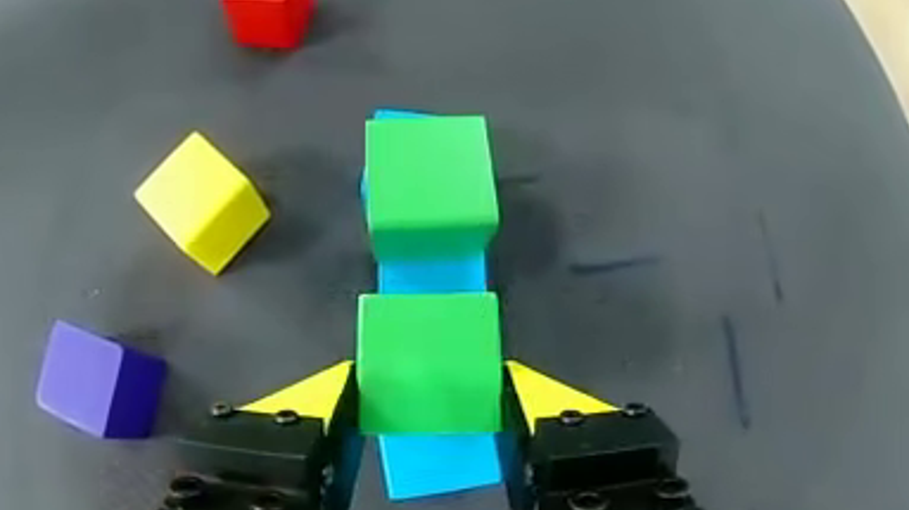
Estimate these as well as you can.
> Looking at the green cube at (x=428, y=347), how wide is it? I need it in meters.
Looks like 0.029 meters.
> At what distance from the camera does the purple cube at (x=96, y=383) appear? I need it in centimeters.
Roughly 11.2 centimeters from the viewpoint.
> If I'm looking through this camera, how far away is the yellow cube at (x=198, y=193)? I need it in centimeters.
Maybe 14.1 centimeters.
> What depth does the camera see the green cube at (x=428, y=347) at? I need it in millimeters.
Roughly 96 millimeters from the viewpoint.
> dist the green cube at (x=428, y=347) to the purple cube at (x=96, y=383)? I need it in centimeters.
Around 10.3 centimeters, point to point.
